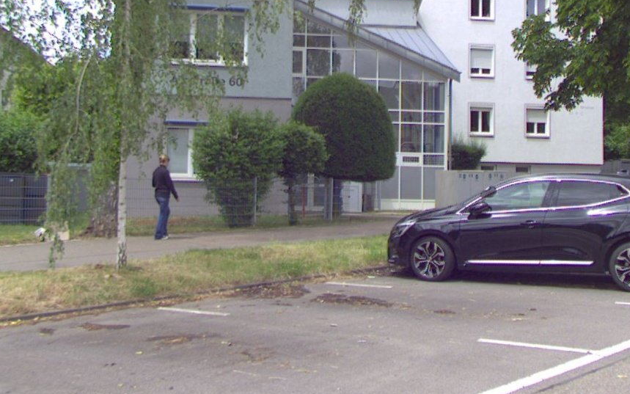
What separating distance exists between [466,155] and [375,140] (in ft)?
44.3

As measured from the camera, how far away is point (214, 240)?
44.8ft

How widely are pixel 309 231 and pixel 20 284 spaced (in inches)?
306

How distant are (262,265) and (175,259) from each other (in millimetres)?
1373

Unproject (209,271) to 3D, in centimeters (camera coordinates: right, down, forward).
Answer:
(-139, 94, 967)

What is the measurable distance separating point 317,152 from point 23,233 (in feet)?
22.9

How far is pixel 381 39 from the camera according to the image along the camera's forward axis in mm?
26712

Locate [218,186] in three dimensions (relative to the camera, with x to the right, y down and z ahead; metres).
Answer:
(-2.24, -0.23, 17.00)

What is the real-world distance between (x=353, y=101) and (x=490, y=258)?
10.4 metres

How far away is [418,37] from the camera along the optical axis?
100ft

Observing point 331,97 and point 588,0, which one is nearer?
point 331,97

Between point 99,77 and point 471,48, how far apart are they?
27172mm

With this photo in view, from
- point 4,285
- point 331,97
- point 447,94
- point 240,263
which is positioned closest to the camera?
point 4,285

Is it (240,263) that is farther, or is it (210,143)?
(210,143)

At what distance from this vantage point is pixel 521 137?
33865 mm

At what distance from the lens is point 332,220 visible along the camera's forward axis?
18653mm

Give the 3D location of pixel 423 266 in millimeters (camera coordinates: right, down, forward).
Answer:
(1511, 919, 10187)

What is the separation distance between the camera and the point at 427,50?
2901 cm

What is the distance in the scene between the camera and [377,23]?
105 feet

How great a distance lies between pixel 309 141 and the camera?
17861 millimetres

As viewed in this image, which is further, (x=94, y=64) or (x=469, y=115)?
(x=469, y=115)

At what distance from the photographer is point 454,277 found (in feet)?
33.2

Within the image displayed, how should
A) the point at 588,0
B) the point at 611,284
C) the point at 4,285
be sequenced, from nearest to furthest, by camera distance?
1. the point at 4,285
2. the point at 611,284
3. the point at 588,0
